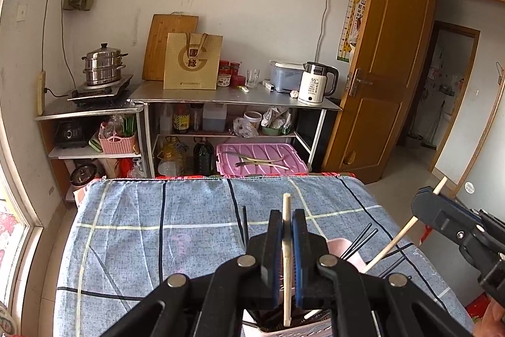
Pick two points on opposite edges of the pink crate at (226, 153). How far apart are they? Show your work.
Real size ≈ 53.3 cm
Opposite edges: (217, 160), (300, 158)
Apparent size = sqrt((300 - 217)^2 + (160 - 158)^2) = 83 px
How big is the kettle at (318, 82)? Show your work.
Real size ≈ 22.4 cm
Opposite edges: (315, 103), (322, 64)
Apparent size = sqrt((322 - 315)^2 + (103 - 64)^2) = 40 px
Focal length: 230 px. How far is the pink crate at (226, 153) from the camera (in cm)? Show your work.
Depth = focal length * real size / apparent size = 230 * 53.3 / 83 = 147.7 cm
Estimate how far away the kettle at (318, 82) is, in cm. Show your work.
Depth = focal length * real size / apparent size = 230 * 22.4 / 40 = 128.8 cm
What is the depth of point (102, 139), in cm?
89.5
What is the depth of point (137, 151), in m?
1.008
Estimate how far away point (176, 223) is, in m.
0.400
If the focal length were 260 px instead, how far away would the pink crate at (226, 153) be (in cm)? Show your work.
Depth = focal length * real size / apparent size = 260 * 53.3 / 83 = 167.0 cm
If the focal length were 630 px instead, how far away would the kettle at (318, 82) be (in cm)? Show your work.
Depth = focal length * real size / apparent size = 630 * 22.4 / 40 = 352.8 cm
